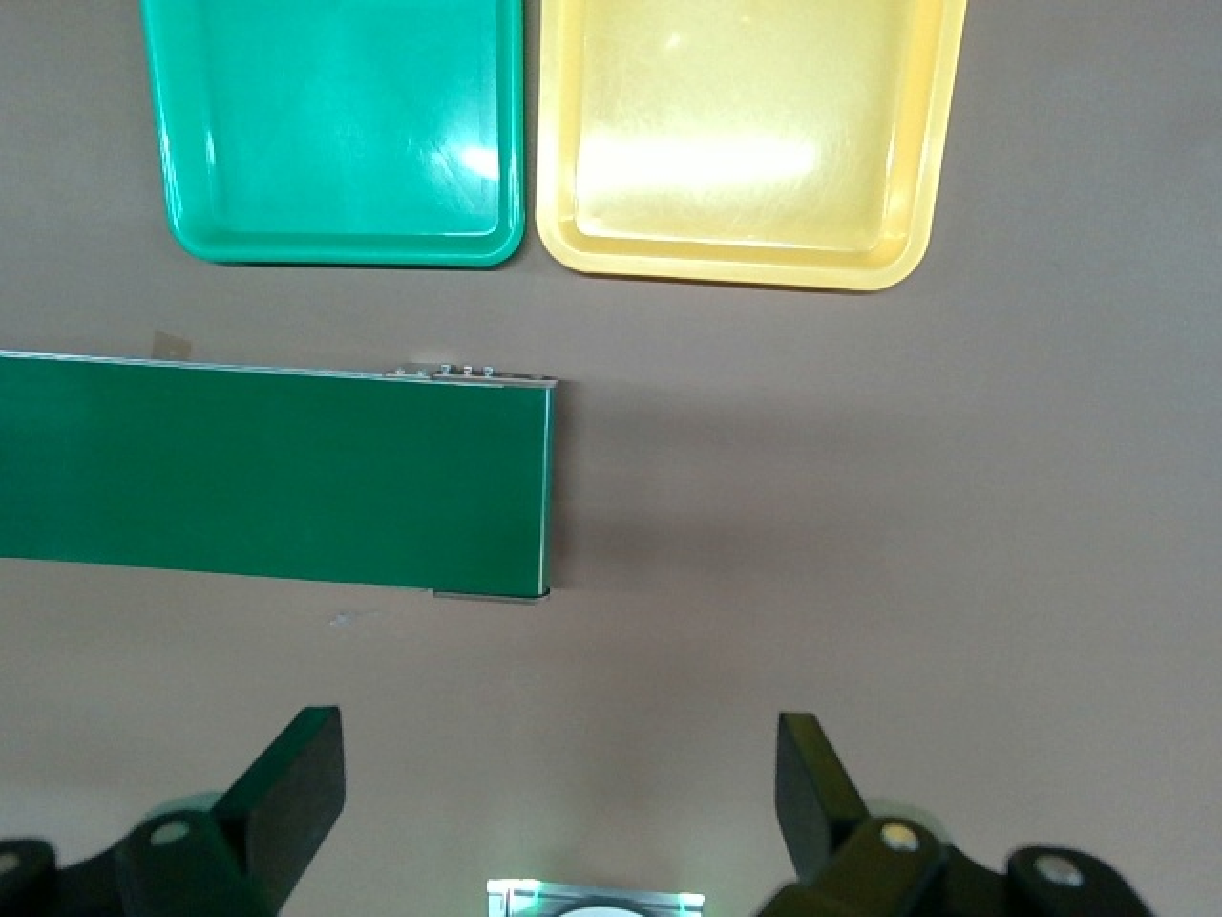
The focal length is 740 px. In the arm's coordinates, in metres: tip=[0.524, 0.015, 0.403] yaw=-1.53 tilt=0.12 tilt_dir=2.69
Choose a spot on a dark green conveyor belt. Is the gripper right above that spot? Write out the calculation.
Dark green conveyor belt: at (268, 469)
Going straight down, the gripper lands at: (626, 422)
Error right in the picture ~ -0.246 m
Error up in the picture ~ -0.020 m
Picture right, in the arm's axes = (cos(yaw), sin(yaw)) = (cos(-1.53), sin(-1.53)) = (0.041, -0.999)
Picture up, in the arm's axes = (-sin(yaw), cos(yaw)) = (0.999, 0.041)
Move = error right * picture right + error up * picture up = -0.246 * (0.041, -0.999) + (-0.020) * (0.999, 0.041) = (-0.030, 0.245) m
Goal = tip + move = (0.524, 0.015) + (-0.030, 0.245) = (0.494, 0.260) m
Distance to move = sqrt((-0.030)**2 + 0.245**2) = 0.247 m
Lined up (within 0.02 m)? 0.247 >= 0.02, so no
